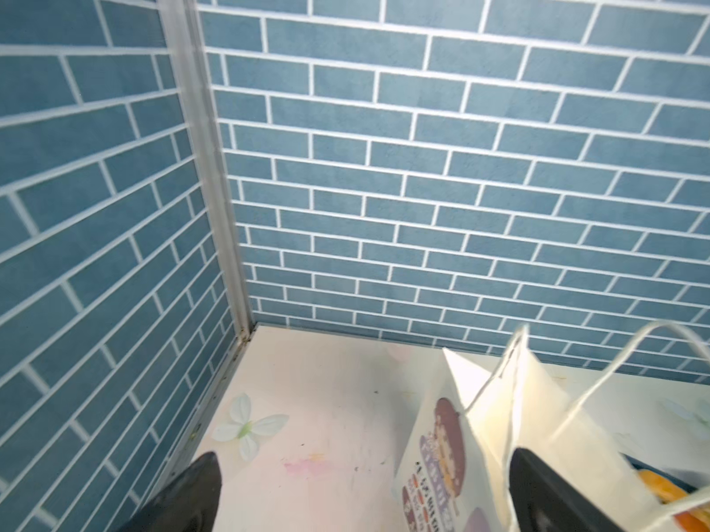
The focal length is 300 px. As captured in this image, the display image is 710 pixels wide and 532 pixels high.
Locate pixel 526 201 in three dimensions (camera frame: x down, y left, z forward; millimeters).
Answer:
(-95, -279, 484)

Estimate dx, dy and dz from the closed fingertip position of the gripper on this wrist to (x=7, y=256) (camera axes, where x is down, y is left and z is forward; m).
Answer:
(-0.065, 0.284, 0.164)

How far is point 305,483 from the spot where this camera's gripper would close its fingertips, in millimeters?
399

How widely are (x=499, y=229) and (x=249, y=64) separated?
1.473 ft

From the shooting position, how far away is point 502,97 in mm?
423

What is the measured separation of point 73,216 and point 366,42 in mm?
382

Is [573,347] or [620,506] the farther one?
[573,347]

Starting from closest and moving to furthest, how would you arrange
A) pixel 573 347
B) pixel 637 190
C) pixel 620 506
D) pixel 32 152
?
pixel 620 506
pixel 32 152
pixel 637 190
pixel 573 347

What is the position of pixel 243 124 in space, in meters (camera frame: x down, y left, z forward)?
(-0.199, 0.170, 0.481)

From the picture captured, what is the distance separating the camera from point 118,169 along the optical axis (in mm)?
351

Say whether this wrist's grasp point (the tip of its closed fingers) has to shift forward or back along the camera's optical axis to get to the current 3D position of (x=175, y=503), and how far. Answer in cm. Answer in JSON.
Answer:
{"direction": "back", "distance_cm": 2.0}

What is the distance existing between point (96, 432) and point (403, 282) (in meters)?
0.486

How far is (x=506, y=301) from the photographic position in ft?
1.913

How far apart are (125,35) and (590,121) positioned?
583mm

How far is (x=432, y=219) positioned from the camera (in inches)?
20.34

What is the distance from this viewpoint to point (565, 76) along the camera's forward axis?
40.3 cm

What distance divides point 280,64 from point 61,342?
40.2cm

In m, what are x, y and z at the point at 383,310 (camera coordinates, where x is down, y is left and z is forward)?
(0.093, -0.062, 0.631)

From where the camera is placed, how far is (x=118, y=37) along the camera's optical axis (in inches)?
13.60

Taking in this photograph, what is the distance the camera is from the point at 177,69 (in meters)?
0.428

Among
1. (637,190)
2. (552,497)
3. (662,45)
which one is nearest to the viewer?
(552,497)

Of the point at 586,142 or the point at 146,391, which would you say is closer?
the point at 146,391

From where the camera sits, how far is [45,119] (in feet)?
0.911

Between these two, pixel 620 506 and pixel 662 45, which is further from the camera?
pixel 662 45

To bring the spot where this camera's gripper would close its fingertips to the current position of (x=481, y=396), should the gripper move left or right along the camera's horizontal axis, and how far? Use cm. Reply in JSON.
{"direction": "right", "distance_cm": 9.7}

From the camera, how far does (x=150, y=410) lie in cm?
41.9

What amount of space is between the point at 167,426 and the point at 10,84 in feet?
1.370
